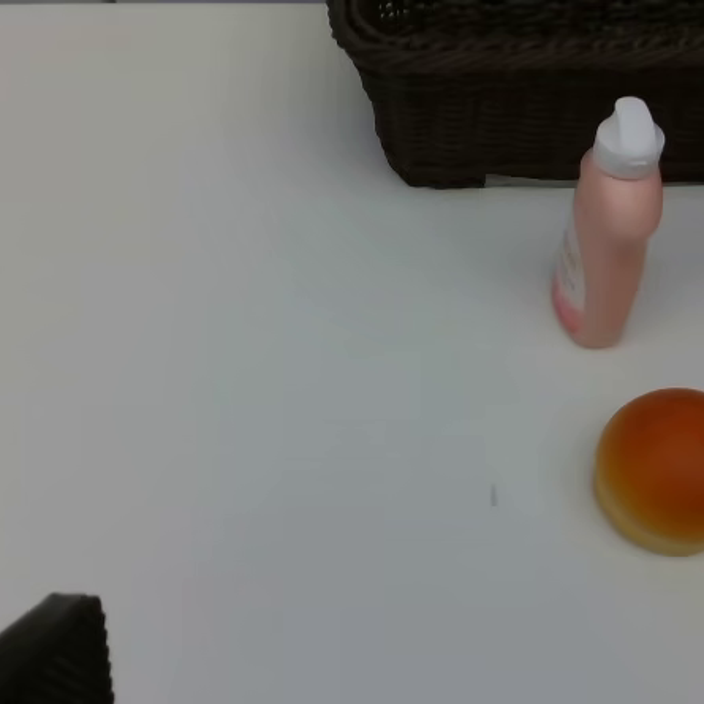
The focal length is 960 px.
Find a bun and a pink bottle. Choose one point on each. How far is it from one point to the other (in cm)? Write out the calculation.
Bun: pixel (677, 472), depth ≈ 38.5 cm
Pink bottle: pixel (606, 238), depth ≈ 42.0 cm
Gap across the image ≈ 10.0 cm
Depth gap = 42.0 - 38.5 = 3.5 cm
Distance = √(gap across the image² + depth gap²) = √(10.0² + 3.5²) = 10.6 cm
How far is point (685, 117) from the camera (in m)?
0.488
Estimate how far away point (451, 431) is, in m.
0.452
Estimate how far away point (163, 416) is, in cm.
45.4
